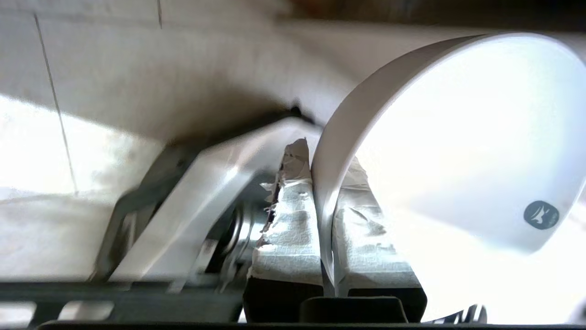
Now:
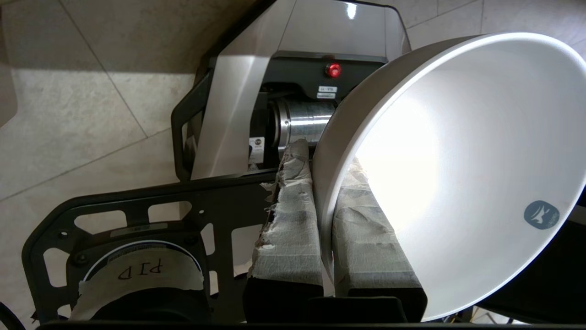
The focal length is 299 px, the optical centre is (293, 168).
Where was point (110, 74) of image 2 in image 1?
[62, 115]
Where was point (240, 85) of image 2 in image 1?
[211, 192]
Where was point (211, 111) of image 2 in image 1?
[168, 209]
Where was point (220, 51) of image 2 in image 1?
[203, 149]
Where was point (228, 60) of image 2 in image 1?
[208, 165]
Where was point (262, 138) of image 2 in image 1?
[215, 242]
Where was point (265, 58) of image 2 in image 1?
[248, 174]
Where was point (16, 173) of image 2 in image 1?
out of view
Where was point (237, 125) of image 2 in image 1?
[192, 233]
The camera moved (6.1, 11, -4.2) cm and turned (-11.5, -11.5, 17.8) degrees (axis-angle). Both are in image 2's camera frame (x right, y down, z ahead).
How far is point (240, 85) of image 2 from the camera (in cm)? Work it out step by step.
Match in image 1: (211, 192)
Lens distortion: small
Without the rotation = (211, 192) rotated by (11.5, 11.5, -17.8) degrees = (274, 147)
Disparity in y = 147 - 85 = 62 px
Pixels from centre = 147 - 168 = -21 px
Depth = (focal length * move down - pixels from centre * move ahead) / disparity = (299 * 11 - (-21) * (-4.2)) / 62 = (3289 - 88.2) / 62 = 3200.8 / 62 = 51.6 cm
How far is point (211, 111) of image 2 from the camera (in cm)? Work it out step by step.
Match in image 1: (168, 209)
Lens distortion: small
Without the rotation = (168, 209) rotated by (11.5, 11.5, -17.8) degrees = (243, 174)
Disparity in y = 174 - 111 = 63 px
Pixels from centre = 174 - 168 = 6 px
Depth = (focal length * move down - pixels from centre * move ahead) / disparity = (299 * 11 - 6 * (-4.2)) / 63 = (3289 - (-25.2)) / 63 = 3314.2 / 63 = 52.6 cm
